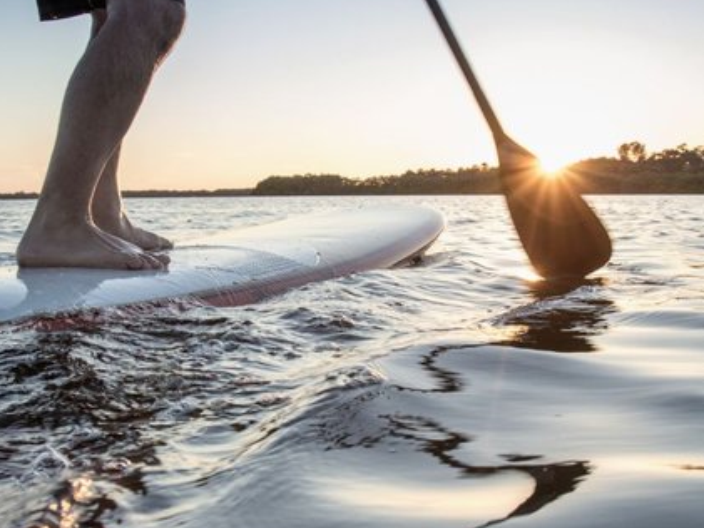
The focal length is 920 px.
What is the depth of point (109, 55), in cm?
138.0
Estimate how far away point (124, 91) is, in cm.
140.1
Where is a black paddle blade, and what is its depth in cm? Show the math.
Position in the image: (550, 218)
Edge pixels: (499, 144), (589, 273)
Span in the image = √((589 − 499)² + (273 − 144)²) = 157 px
Actual span ≈ 31.0 cm
Depth = focal length × actual span / span in the image = 920 × 31.0 / 157 = 181.7 cm
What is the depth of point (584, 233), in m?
1.772
